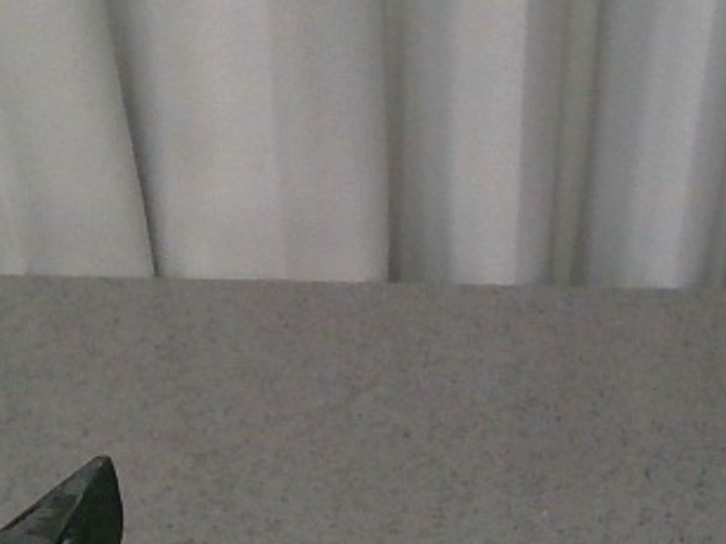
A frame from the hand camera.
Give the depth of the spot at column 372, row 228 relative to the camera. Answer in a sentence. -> The range from the camera to the spot at column 372, row 228 is 693 mm.
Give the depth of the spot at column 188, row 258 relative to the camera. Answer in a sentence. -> The range from the camera to the spot at column 188, row 258 is 721 mm.
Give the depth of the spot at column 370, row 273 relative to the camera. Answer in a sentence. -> The range from the camera to the spot at column 370, row 273 is 711 mm.
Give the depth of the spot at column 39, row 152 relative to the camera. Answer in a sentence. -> The range from the camera to the spot at column 39, row 152 is 655 mm.
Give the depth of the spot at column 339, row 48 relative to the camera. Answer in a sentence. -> The range from the camera to the spot at column 339, row 48 is 613 mm.
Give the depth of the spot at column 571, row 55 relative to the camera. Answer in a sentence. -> The range from the camera to the spot at column 571, row 55 is 645 mm.
